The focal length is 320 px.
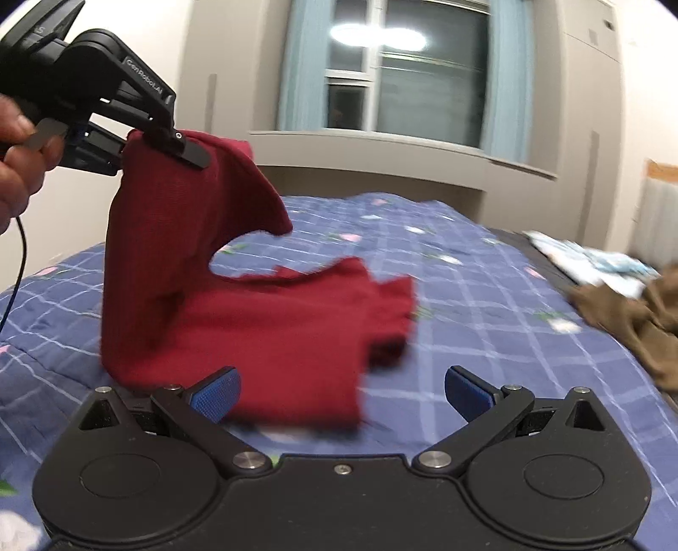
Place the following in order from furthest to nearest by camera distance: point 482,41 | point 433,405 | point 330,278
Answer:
point 482,41 > point 330,278 > point 433,405

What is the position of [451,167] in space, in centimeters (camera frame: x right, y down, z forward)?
(60.0, -69.0, 159.1)

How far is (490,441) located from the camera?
62 mm

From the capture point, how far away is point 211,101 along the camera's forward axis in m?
1.542

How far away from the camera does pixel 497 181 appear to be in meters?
1.580

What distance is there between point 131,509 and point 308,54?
7.947ft

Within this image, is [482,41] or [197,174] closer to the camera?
[197,174]

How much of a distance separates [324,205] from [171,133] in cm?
98.0

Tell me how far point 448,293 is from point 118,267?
0.392 meters

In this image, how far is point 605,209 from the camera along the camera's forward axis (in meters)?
1.511

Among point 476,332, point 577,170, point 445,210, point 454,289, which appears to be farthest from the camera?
point 577,170

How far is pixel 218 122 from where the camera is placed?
159.6cm

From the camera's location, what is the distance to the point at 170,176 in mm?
172

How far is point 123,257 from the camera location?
6.71 inches

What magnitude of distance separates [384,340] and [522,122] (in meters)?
2.343

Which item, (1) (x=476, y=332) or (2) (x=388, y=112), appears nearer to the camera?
(1) (x=476, y=332)

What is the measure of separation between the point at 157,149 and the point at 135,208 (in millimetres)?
40

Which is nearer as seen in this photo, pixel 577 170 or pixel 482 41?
pixel 577 170

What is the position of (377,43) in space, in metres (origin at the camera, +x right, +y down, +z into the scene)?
(0.265, -1.903, 1.873)

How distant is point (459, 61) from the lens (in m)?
1.946

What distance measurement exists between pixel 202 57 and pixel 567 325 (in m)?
2.191

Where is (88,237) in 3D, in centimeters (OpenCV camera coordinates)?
(-122.3, -26.3, 114.5)

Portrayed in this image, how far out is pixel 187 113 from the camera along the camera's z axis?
1.574 metres
